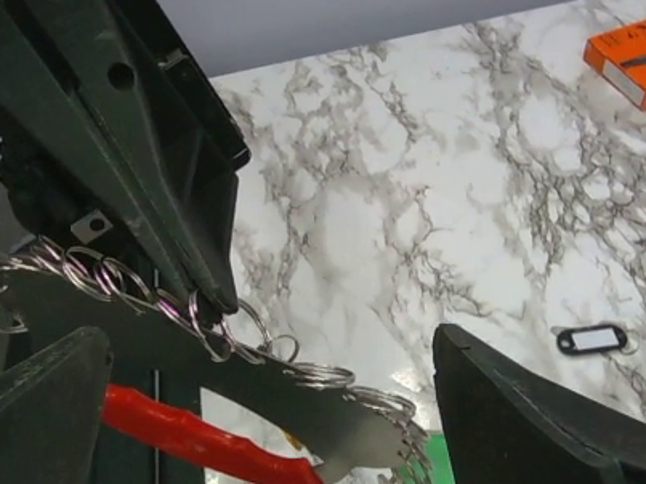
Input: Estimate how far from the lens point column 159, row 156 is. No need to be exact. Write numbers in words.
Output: nineteen centimetres
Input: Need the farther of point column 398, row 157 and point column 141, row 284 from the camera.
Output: point column 398, row 157
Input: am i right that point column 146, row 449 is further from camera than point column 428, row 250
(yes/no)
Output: no
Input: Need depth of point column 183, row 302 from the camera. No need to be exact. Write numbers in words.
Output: nineteen centimetres
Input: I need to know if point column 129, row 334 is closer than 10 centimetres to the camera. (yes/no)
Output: no
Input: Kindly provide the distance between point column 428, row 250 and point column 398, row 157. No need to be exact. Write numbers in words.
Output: twelve centimetres
